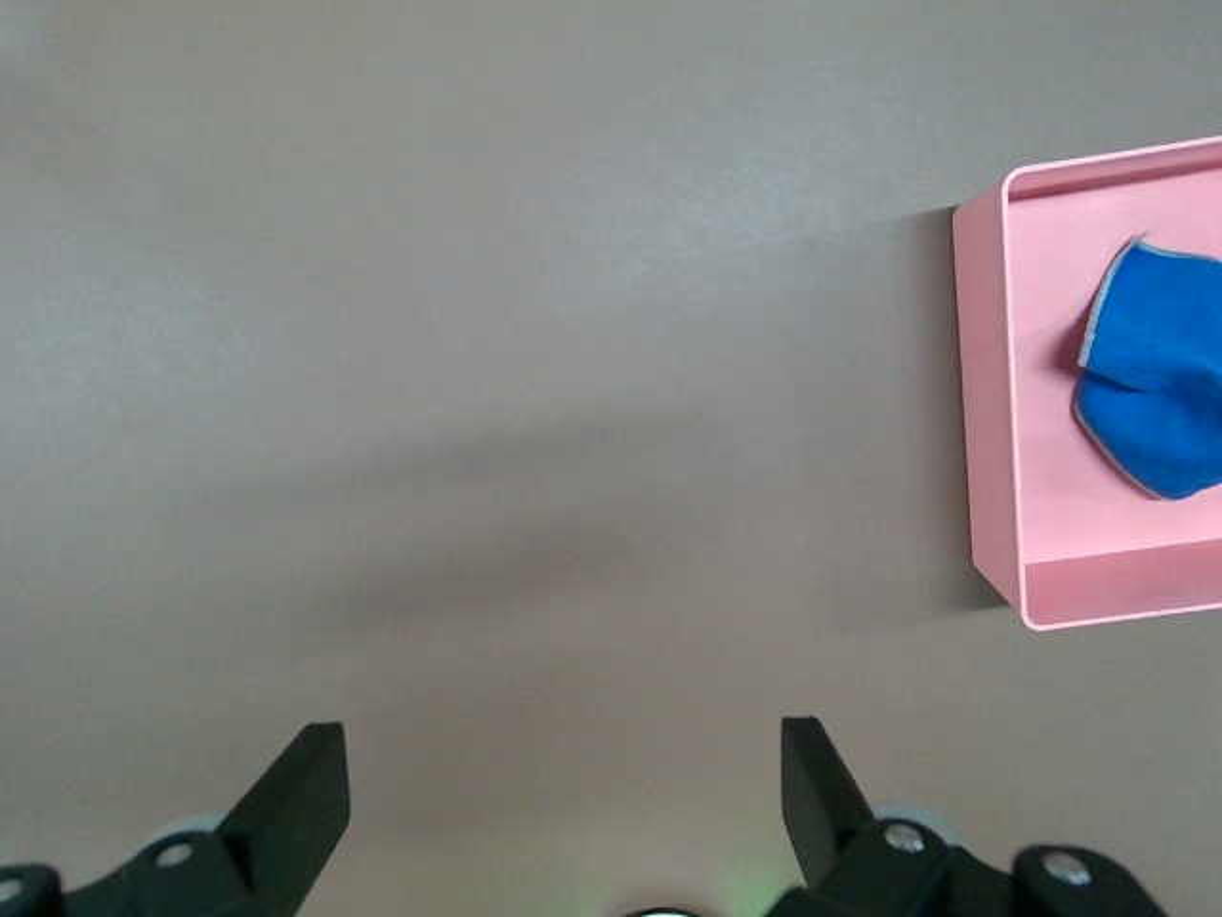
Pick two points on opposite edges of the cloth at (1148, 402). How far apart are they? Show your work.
Actual size ≈ 19.2 cm
Endpoints: (1148, 245), (1148, 491)
Size in the image = 491 − 245 = 246 px
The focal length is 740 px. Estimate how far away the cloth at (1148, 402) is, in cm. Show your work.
Distance from the camera = focal length × actual size / size in the image = 740 × 19.2 / 246 = 57.8 cm
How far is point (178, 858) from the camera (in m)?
0.103
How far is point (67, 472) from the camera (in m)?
0.636
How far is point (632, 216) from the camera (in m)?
0.580
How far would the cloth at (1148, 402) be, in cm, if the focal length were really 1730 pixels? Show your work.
Distance from the camera = focal length × actual size / size in the image = 1730 × 19.2 / 246 = 135.0 cm
